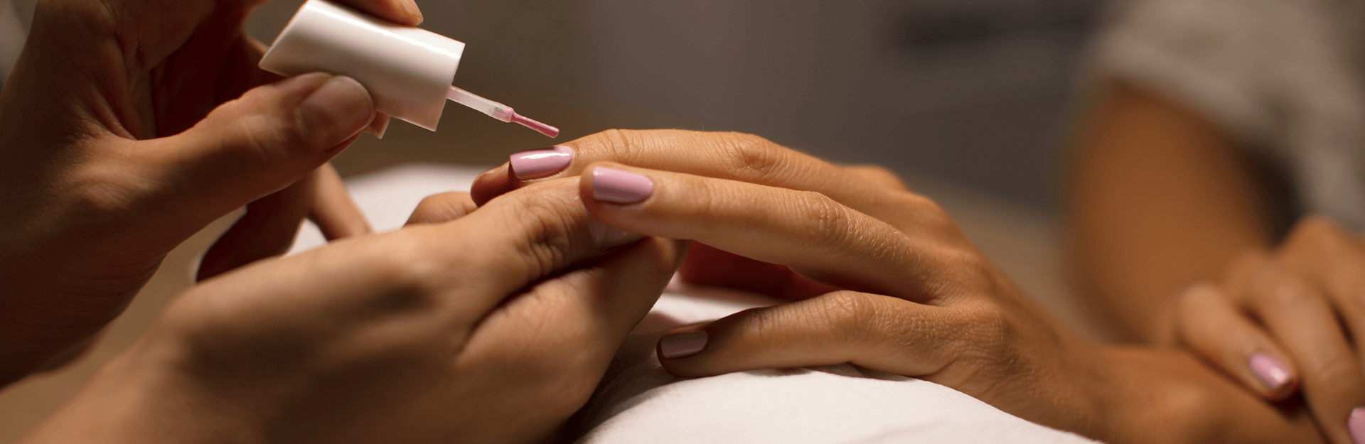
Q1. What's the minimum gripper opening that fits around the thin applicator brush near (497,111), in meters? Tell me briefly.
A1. Roughly 0.003 m.

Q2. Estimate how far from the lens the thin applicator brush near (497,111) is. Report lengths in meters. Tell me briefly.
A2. Looks like 0.189 m.

